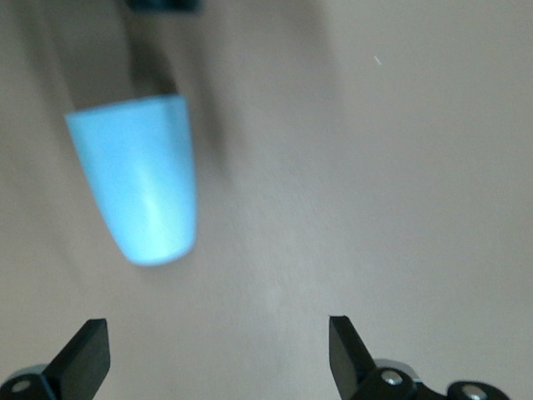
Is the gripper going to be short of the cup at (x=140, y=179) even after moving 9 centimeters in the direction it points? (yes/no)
no
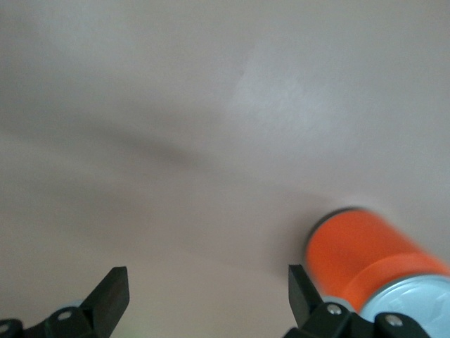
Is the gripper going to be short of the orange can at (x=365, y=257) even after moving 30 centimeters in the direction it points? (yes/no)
no
